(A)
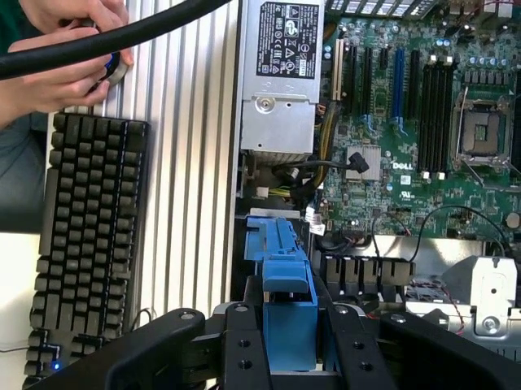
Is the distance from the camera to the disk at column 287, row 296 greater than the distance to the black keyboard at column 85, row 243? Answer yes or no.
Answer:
No.
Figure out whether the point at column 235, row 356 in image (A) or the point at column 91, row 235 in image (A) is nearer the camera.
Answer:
The point at column 235, row 356 in image (A).
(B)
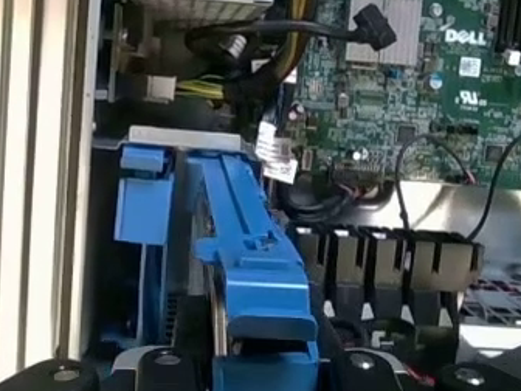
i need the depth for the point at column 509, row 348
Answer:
0.337 metres.
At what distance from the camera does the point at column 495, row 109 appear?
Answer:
0.403 metres.
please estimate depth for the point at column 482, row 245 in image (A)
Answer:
0.442 metres.
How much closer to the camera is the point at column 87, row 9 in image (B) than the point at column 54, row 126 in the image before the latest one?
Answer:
0.202 metres.
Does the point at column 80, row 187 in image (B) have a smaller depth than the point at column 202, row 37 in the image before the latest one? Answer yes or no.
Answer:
Yes.
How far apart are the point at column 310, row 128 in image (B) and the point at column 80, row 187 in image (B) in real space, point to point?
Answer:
0.197 metres.
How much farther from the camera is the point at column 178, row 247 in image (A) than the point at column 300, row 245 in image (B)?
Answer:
0.125 metres.
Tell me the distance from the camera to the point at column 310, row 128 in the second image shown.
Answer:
0.390 metres.
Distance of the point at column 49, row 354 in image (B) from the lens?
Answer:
0.413 metres.
